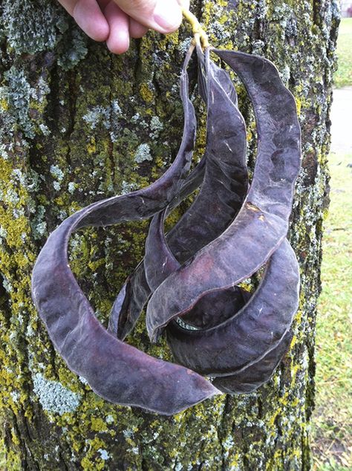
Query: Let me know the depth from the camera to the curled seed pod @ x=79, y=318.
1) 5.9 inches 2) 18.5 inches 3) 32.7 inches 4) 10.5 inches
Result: 2) 18.5 inches
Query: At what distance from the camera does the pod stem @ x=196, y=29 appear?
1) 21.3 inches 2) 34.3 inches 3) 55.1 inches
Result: 1) 21.3 inches
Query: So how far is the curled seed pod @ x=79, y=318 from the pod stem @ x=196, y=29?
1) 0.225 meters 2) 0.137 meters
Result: 1) 0.225 meters
